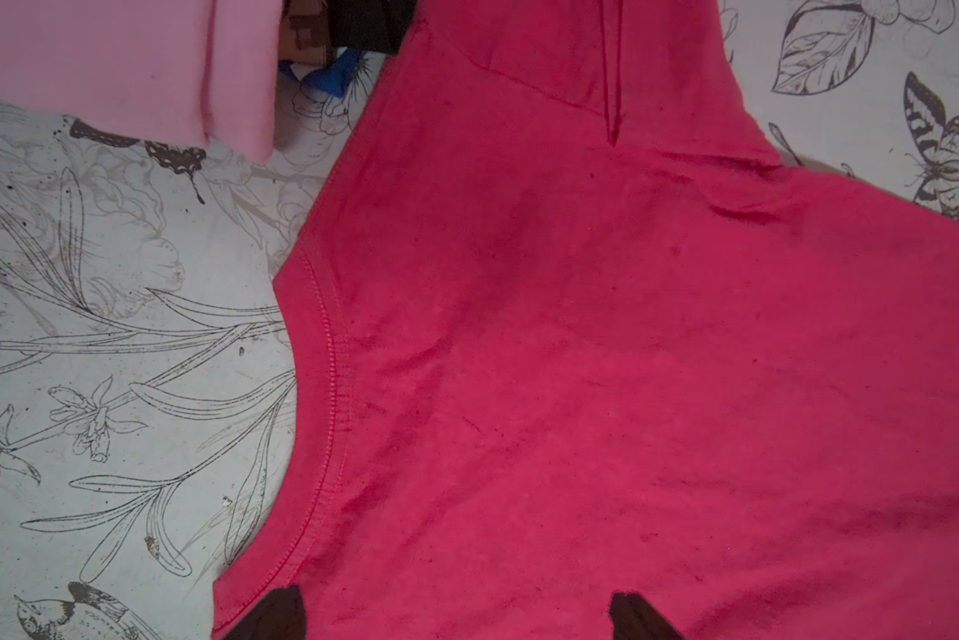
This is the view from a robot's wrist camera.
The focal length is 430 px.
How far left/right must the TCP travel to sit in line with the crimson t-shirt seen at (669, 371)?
11.3cm right
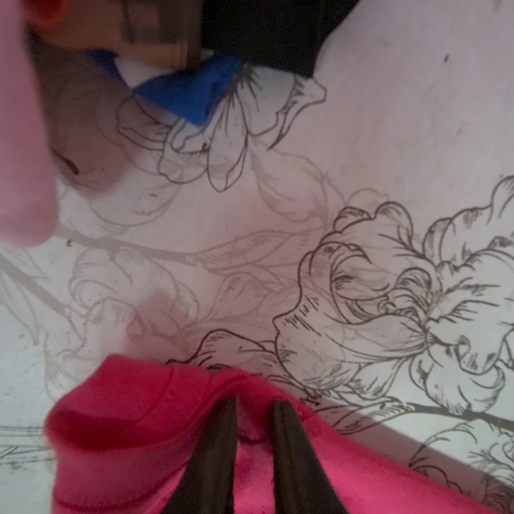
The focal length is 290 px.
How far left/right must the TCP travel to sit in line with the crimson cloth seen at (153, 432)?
2.9cm left
